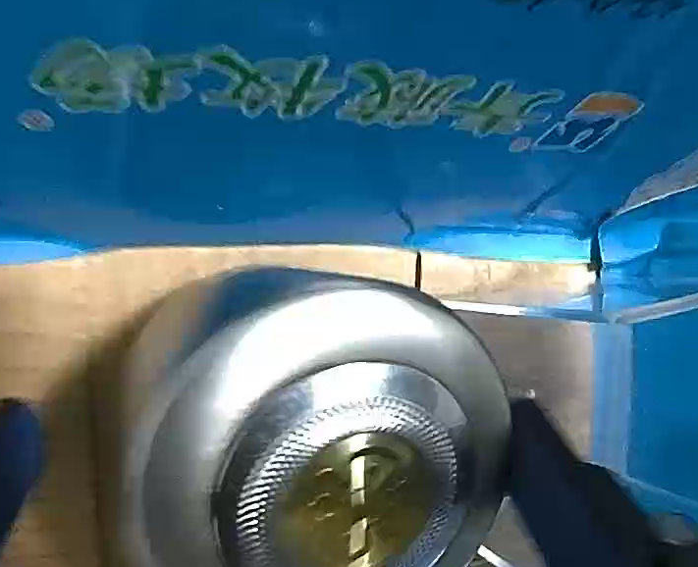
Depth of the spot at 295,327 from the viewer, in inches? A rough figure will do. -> 4 inches
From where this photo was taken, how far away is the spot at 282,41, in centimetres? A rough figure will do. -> 8 centimetres
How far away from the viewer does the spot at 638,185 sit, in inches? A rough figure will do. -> 6 inches
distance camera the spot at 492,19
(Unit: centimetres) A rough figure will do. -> 9 centimetres
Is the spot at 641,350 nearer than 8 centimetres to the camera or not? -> nope
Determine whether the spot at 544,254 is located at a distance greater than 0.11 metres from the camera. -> yep
